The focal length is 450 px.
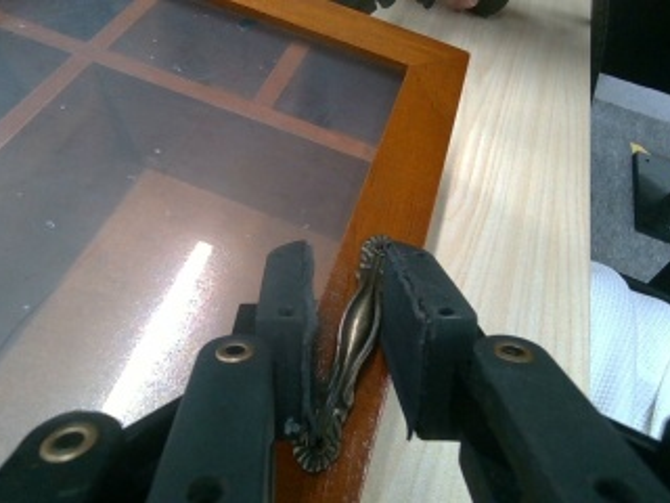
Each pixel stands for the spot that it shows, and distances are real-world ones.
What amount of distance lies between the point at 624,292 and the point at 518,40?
7.19 inches

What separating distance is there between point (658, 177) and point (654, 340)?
1.366m

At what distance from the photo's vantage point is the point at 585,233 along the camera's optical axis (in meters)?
0.238

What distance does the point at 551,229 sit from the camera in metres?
0.234

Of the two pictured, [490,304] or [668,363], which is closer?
[490,304]

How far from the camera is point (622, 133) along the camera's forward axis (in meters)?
1.512

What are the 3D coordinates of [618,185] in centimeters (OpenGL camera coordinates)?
(81.5, 19.0, -136.8)

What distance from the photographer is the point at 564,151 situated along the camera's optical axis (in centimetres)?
27.0

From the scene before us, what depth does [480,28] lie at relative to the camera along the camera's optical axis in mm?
324

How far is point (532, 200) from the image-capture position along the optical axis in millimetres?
242

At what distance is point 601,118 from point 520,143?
152.1cm

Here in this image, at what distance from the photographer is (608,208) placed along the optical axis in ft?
4.278

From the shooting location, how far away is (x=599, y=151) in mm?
1435

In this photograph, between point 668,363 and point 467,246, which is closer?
point 467,246

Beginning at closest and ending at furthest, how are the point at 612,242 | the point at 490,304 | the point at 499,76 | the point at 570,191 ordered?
the point at 490,304
the point at 570,191
the point at 499,76
the point at 612,242

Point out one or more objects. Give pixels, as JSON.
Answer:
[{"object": "glass lid", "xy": [70, 210]}, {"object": "small brass handle", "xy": [354, 323]}]

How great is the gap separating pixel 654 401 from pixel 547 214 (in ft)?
0.415

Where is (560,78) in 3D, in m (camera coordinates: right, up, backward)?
(0.148, 0.114, -0.310)
